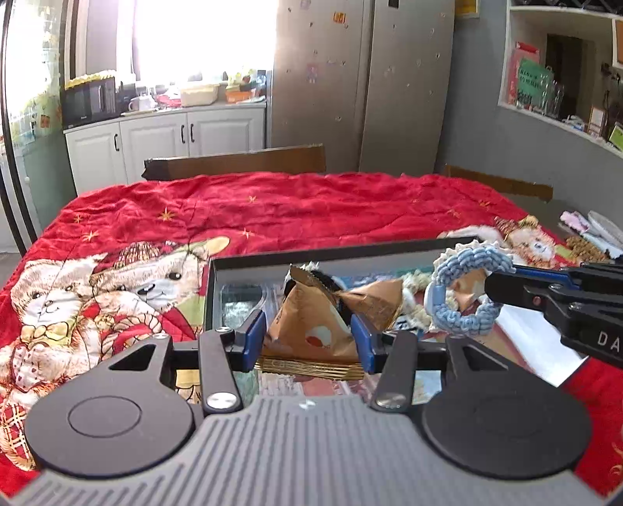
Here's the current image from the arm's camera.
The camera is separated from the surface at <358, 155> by 1389 millimetres.
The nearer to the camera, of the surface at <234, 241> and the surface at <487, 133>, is the surface at <234, 241>.
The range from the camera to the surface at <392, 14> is 1002 millimetres.
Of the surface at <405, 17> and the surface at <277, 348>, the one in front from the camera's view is the surface at <277, 348>.
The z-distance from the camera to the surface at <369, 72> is 1166 millimetres.
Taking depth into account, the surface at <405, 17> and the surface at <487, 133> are 695 millimetres apart.
